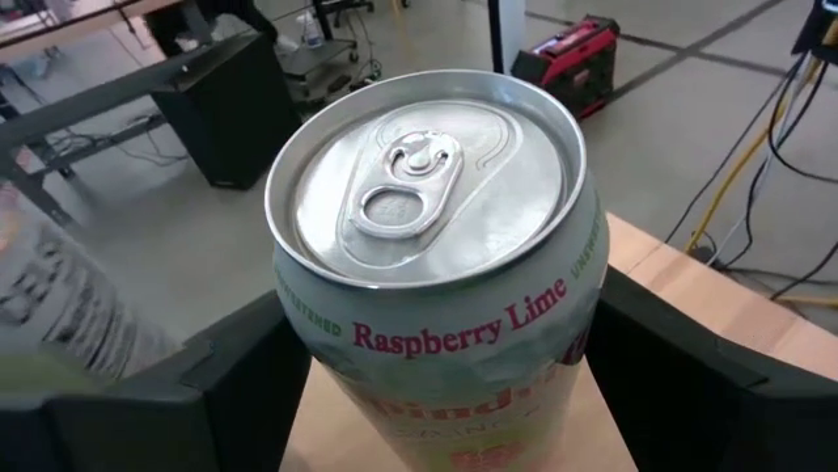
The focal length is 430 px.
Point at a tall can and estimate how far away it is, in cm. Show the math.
Pixel: (437, 218)
Endpoints: (275, 271), (604, 271)
Size in pixels = 604 - 275 = 329 px
Actual size ≈ 6.0 cm
Distance = focal length × actual size / size in pixels = 430 × 6.0 / 329 = 7.8 cm
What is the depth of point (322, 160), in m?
0.09
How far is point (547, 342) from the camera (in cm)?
7.2
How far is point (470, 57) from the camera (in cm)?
304.3
